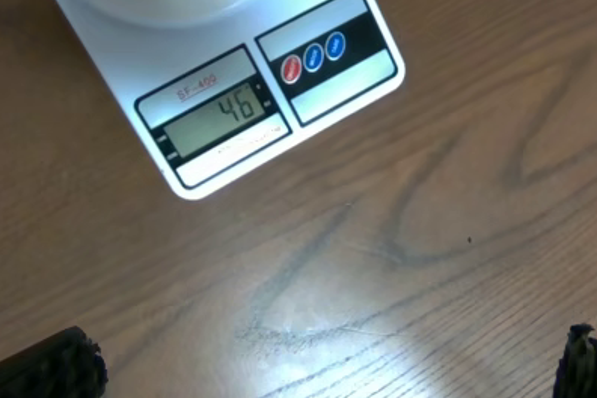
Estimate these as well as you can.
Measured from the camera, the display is 27.0 cm away.
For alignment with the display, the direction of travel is left.
